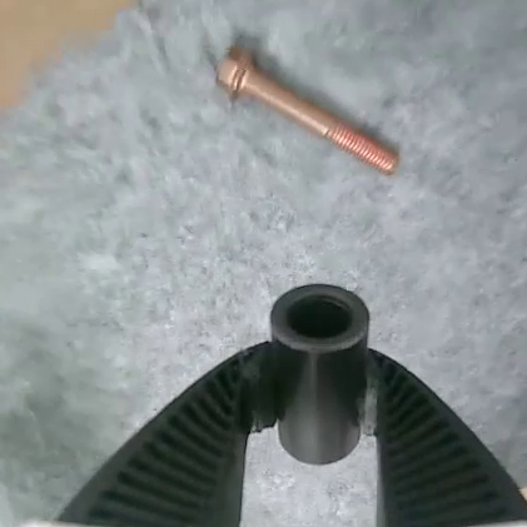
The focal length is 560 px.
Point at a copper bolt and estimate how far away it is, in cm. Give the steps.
Position in the image: (240, 76)
Edges: (221, 61), (385, 174)
Apparent span = sqrt((385 - 221)^2 + (174 - 61)^2) = 199 px
True span ≈ 7.4 cm
Distance from the camera = focal length * true span / apparent span = 560 * 7.4 / 199 = 20.8 cm
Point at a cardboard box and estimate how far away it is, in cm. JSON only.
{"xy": [6, 23], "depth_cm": 17.7}
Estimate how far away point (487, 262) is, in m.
0.234
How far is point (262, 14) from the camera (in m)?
0.213
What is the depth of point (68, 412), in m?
0.281
